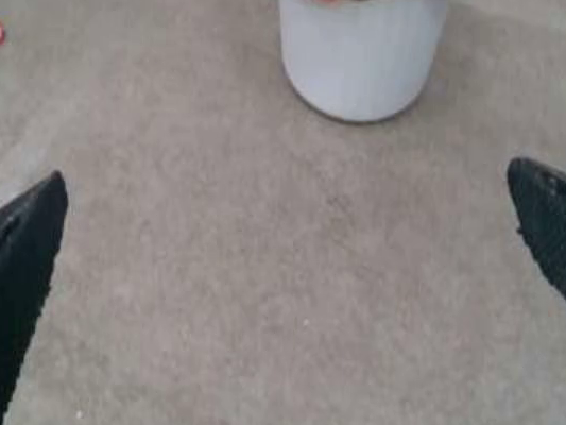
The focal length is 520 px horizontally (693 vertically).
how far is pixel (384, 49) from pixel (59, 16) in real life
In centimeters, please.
They're about 48.7 cm apart.
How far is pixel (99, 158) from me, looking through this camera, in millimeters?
It's 600 mm away.
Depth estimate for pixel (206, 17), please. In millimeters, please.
748 mm.
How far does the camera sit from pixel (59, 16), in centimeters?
Pixel (59, 16) sits about 74.7 cm away.
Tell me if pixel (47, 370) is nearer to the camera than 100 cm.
yes
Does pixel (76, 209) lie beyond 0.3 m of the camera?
yes
